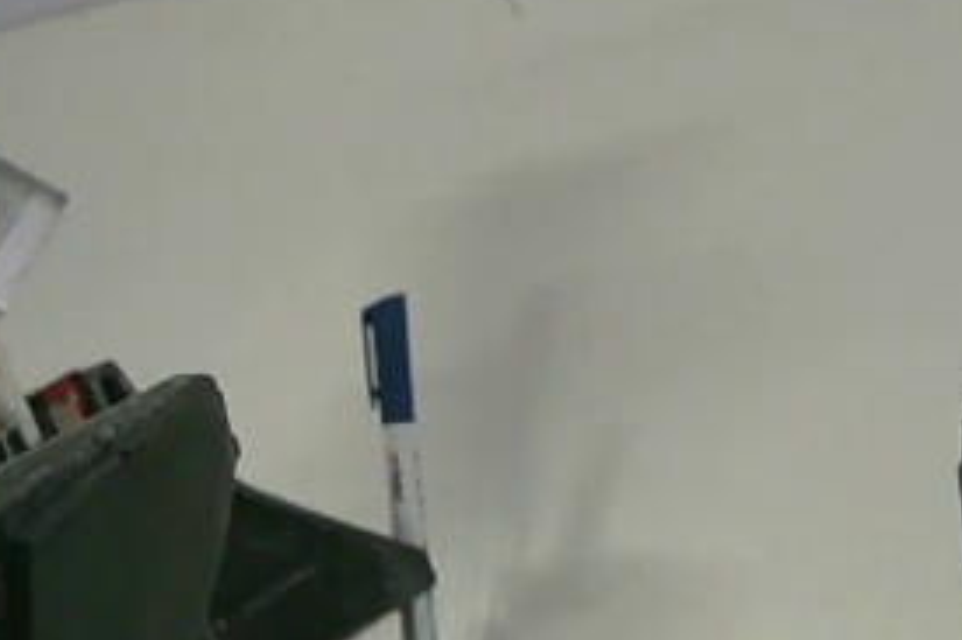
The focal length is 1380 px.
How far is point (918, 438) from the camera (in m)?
0.428
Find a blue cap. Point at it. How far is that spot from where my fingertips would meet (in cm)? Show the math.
Where the fingertips would meet: pixel (620, 401), depth ≈ 14.9 cm
Blue cap: pixel (386, 316), depth ≈ 43.9 cm
Forward = object depth - fingertip depth = 43.9 - 14.9 = 29.0 cm
Right of the fingertips ≈ -8.1 cm
Down from the fingertips ≈ 0.6 cm
Total distance = sqrt(forward^2 + right^2 + down^2) = sqrt(29.0^2 + (-8.1)^2 + 0.6^2) = 30.1 cm
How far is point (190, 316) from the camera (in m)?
0.589
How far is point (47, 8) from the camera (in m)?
0.754
